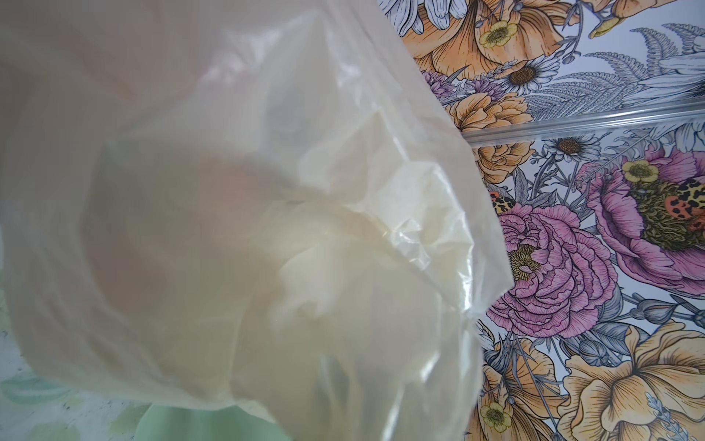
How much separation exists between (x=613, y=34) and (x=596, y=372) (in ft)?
2.223

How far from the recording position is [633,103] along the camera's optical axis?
2.049 feet

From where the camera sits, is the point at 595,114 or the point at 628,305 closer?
the point at 628,305

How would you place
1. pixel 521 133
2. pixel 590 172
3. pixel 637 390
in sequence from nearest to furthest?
pixel 637 390 < pixel 590 172 < pixel 521 133

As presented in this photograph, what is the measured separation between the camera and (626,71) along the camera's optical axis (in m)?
0.552

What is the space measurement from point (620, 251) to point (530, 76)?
0.454m

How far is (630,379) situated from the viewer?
21.35 inches

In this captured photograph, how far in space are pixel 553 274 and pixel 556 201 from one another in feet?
0.618

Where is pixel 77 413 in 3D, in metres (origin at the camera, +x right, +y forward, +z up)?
(-0.182, 0.169, -0.129)

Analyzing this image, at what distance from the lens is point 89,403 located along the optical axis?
0.571ft

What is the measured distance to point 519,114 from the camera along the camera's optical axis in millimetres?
720

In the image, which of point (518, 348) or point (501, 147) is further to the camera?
point (501, 147)

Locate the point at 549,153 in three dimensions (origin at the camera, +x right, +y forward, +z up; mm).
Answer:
(607, 727, 164)

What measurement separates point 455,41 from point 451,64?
0.059 meters

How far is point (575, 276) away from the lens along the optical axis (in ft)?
2.066

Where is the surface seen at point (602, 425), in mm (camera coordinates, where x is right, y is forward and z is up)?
(571, 545, -437)

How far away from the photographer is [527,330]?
64.9cm

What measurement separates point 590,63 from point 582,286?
489mm

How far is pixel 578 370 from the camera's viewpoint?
58.4cm

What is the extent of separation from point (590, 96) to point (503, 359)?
0.672 meters

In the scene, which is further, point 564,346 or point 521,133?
point 521,133

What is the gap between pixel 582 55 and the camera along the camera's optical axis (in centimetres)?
53.2

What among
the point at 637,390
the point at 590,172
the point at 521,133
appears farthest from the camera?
the point at 521,133
